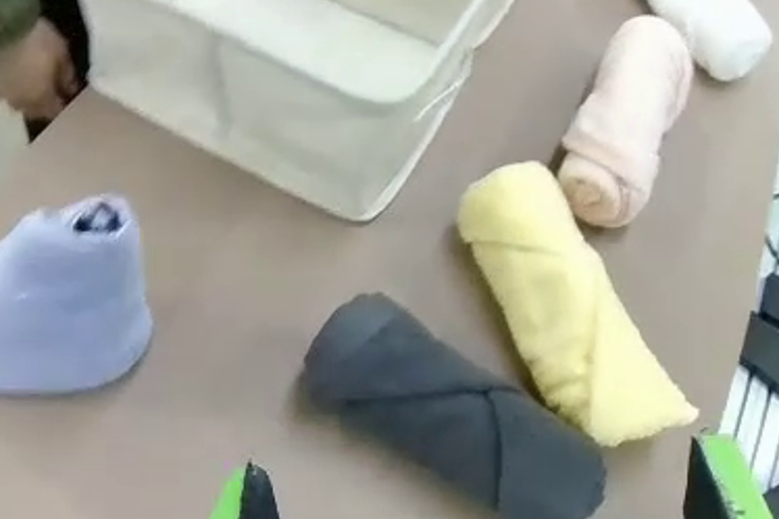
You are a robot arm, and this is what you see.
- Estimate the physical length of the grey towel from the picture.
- 20.8 centimeters
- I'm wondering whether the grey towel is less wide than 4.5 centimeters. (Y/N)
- N
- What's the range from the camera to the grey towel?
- 45.3 centimeters
